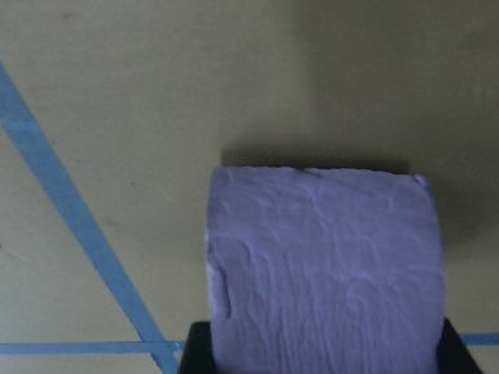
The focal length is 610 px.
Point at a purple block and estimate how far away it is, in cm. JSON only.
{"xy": [326, 276], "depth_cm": 14.0}
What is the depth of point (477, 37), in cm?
13.5
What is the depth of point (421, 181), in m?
0.154
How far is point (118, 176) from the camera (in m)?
0.176
